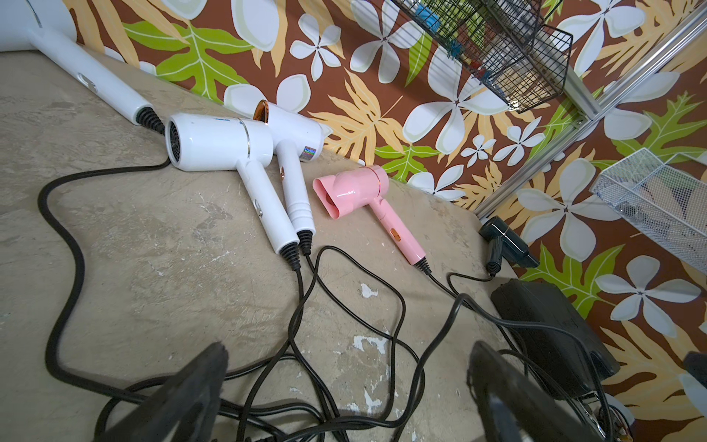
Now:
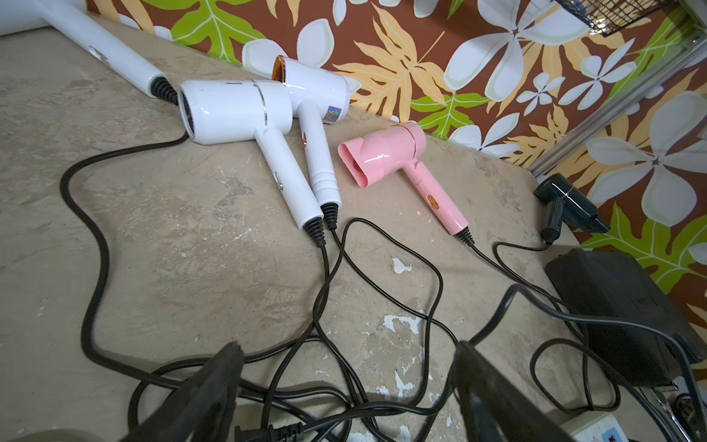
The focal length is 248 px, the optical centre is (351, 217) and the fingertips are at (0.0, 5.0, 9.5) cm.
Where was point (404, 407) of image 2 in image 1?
[374, 421]
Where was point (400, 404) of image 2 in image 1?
[370, 418]
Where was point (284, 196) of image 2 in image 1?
[262, 223]
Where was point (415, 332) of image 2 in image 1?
[382, 352]
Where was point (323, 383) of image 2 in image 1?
[297, 400]
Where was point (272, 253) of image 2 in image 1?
[249, 275]
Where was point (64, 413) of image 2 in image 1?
[19, 435]
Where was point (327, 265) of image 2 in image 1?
[302, 288]
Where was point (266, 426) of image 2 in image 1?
[242, 439]
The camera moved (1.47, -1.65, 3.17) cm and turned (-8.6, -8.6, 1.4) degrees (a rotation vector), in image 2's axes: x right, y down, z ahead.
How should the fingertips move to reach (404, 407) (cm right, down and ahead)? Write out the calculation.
Match in image 1: (374, 421)
Lens distortion: small
With the camera's turn undone = (374, 421) rotated by (8.6, 8.6, -1.4) degrees = (412, 368)
Parallax in y = 368 - 407 = -39 px
Pixels from centre = 368 - 217 = 151 px
Depth = (focal length * move down - pixels from centre * move ahead) / parallax = (248 * (-1.65) - 151 * 3.17) / (-39) = (-409.2 - 478.67) / (-39) = -887.87 / (-39) = 22.8 cm
Right of the camera: about 4.9 cm
Down from the camera: about 16.4 cm
From the fingertips = (right, down, depth) - fingertips = (4.9, 16.4, 22.8) - (0.0, 5.0, 9.5) = (4.9, 11.4, 13.3) cm
Between the fingers? no
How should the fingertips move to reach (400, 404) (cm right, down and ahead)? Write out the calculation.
Match in image 1: (370, 418)
Lens distortion: small
With the camera's turn undone = (370, 418) rotated by (8.6, 8.6, -1.4) degrees = (408, 365)
Parallax in y = 365 - 404 = -39 px
Pixels from centre = 365 - 217 = 148 px
Depth = (focal length * move down - pixels from centre * move ahead) / parallax = (248 * (-1.65) - 148 * 3.17) / (-39) = (-409.2 - 469.16) / (-39) = -878.36 / (-39) = 22.5 cm
Right of the camera: about 4.5 cm
Down from the camera: about 16.0 cm
From the fingertips = (right, down, depth) - fingertips = (4.5, 16.0, 22.5) - (0.0, 5.0, 9.5) = (4.5, 11.0, 13.0) cm
Between the fingers? no
